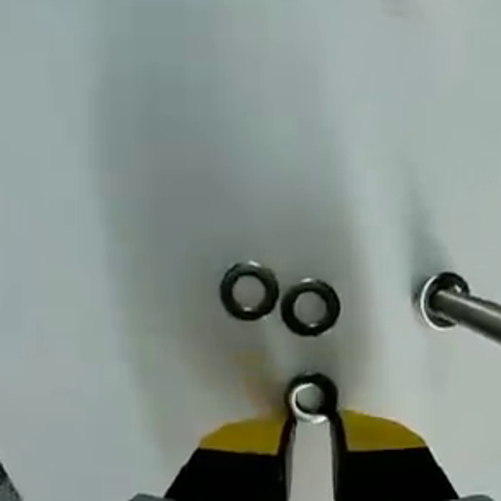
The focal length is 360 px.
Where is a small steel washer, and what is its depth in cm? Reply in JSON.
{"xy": [312, 286], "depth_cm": 11.7}
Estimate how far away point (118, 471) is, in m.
0.119
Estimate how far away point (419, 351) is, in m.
0.120
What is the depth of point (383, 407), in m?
0.121
